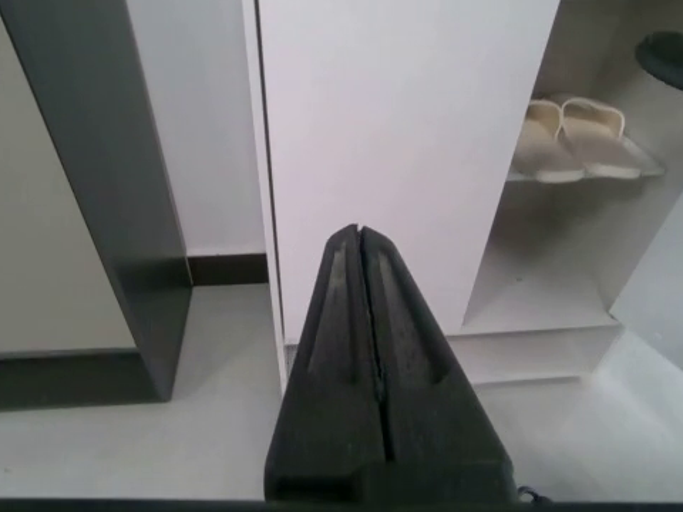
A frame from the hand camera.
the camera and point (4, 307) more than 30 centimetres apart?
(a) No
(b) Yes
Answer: b
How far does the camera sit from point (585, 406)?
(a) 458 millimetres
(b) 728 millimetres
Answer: b
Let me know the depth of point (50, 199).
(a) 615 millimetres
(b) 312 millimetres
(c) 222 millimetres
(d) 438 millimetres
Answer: d
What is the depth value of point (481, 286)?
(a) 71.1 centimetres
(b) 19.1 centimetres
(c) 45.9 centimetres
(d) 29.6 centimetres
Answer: a
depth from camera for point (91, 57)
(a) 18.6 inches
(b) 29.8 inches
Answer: a
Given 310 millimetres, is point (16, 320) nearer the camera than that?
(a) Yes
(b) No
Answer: b
